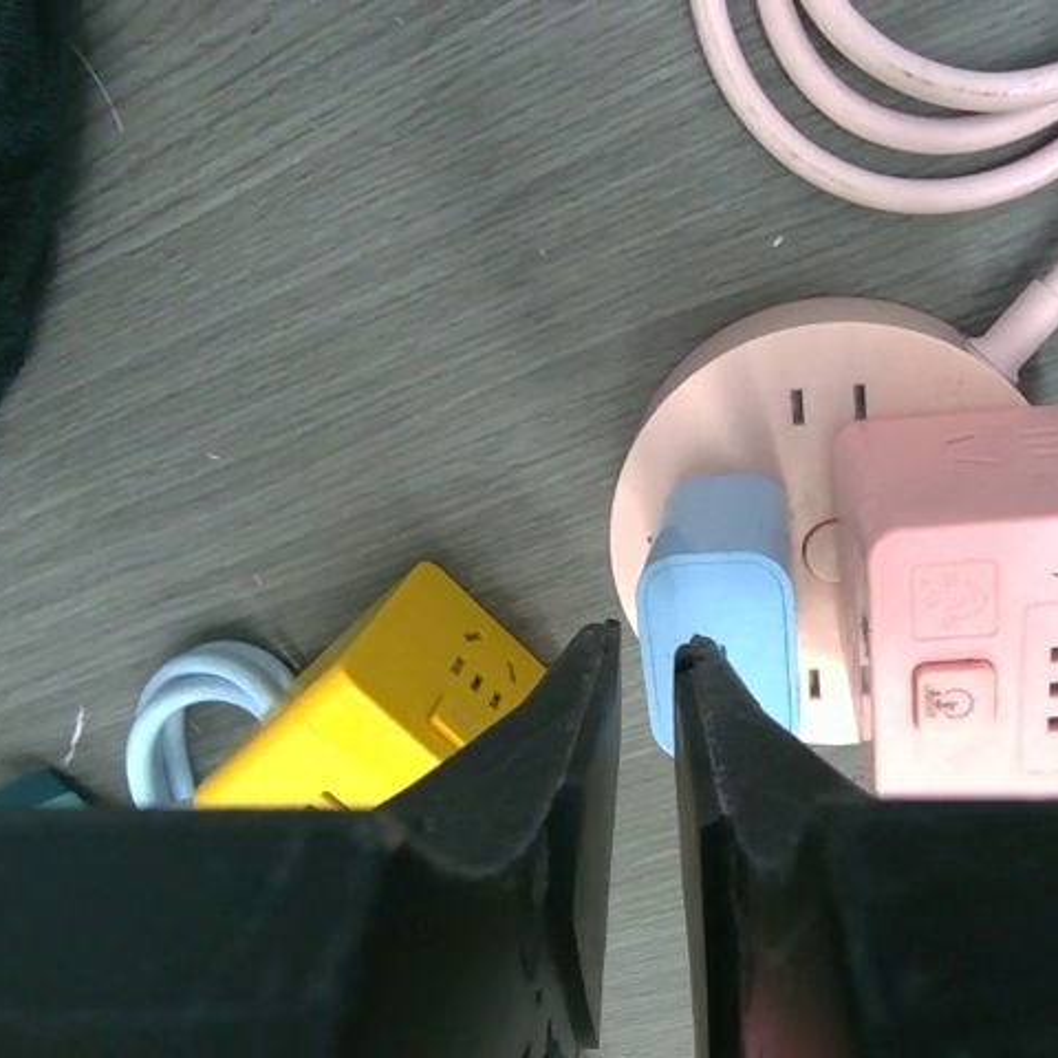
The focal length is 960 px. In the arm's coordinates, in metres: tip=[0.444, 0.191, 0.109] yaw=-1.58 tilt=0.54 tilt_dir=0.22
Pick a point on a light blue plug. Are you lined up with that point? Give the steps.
Light blue plug: at (717, 594)
Going straight down, the gripper lands at: (658, 613)
Gap right in the image ~ 0.010 m
Gap up in the image ~ 0.004 m
Image right, in the arm's axes = (cos(yaw), sin(yaw)) = (cos(-1.58), sin(-1.58)) = (-0.009, -1.000)
Image up, in the arm's axes = (-sin(yaw), cos(yaw)) = (1.000, -0.009)
Move = gap right * image right + gap up * image up = 0.010 * (-0.009, -1.000) + 0.004 * (1.000, -0.009) = (0.004, -0.010) m
Target = tip + move = (0.444, 0.191) + (0.004, -0.010) = (0.448, 0.181) m
Length of the move = sqrt(0.004**2 + (-0.010)**2) = 0.011 m
Lined up (within 0.02 m)? 0.011 < 0.02, so yes
